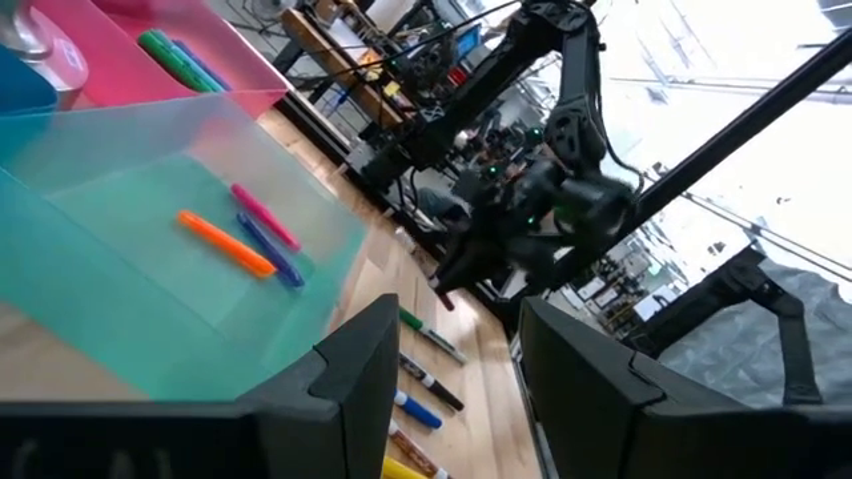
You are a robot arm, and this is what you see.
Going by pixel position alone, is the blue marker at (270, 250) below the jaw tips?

no

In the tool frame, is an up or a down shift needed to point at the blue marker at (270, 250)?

down

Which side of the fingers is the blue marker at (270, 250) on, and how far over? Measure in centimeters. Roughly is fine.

left by 16 cm

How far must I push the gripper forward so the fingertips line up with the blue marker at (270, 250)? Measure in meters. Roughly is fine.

approx. 0.27 m

